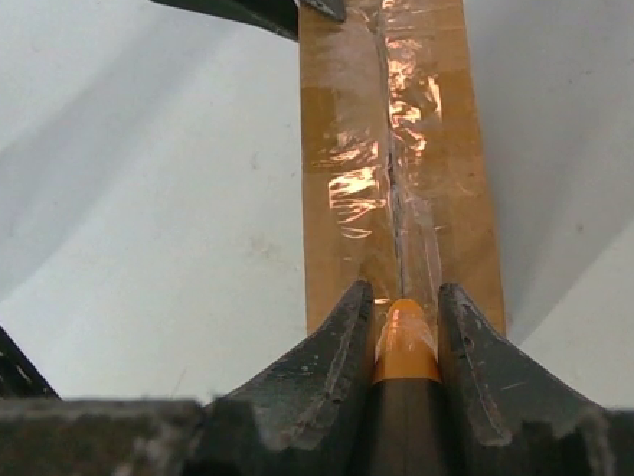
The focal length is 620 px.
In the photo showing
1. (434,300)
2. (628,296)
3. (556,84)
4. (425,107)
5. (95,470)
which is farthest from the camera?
(556,84)

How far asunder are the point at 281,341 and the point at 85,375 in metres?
0.137

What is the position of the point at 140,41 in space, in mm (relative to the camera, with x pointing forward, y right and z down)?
(515, -138, -157)

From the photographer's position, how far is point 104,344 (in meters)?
0.453

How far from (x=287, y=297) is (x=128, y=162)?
164mm

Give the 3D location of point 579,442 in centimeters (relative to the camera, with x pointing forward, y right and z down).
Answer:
(3.3, 1.5, 1.1)

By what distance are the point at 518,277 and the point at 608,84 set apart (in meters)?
0.159

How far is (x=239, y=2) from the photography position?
0.277m

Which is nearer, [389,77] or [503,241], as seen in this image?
[389,77]

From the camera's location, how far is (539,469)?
42mm

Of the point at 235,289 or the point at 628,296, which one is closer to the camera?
the point at 628,296

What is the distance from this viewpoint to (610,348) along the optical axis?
0.375 meters

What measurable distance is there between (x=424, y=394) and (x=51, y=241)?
0.436 metres

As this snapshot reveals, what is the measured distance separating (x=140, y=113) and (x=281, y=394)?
44.6 cm

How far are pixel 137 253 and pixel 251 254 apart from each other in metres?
0.084

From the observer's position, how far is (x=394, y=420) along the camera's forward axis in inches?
3.64

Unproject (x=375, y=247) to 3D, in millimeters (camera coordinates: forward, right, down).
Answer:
(249, 24, 4)

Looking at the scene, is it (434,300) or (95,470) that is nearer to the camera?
(95,470)

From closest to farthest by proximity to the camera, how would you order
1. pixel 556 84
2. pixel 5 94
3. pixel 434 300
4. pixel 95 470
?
pixel 95 470, pixel 434 300, pixel 556 84, pixel 5 94

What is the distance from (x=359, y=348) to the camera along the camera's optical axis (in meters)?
0.103

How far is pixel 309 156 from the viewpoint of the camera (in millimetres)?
270

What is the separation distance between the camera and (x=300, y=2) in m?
0.296

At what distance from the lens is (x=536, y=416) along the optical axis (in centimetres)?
7.1
